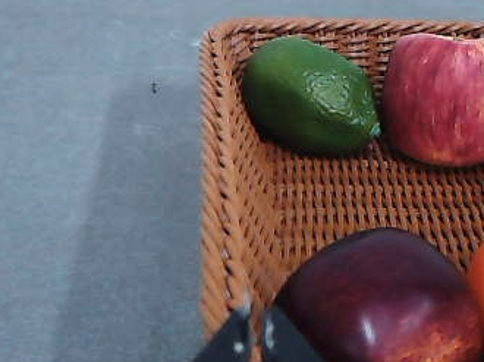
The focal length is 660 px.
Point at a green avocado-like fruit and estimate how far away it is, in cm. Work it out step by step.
Pixel: (307, 95)
Edge pixels: (246, 67), (378, 133)
Apparent span = sqrt((378 - 246)**2 + (133 - 67)**2) = 148 px
True span ~ 8.1 cm
Distance = focal length * true span / apparent span = 660 * 8.1 / 148 = 36.1 cm
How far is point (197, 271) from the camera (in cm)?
30.9
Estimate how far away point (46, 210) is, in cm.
34.4
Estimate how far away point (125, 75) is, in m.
0.48
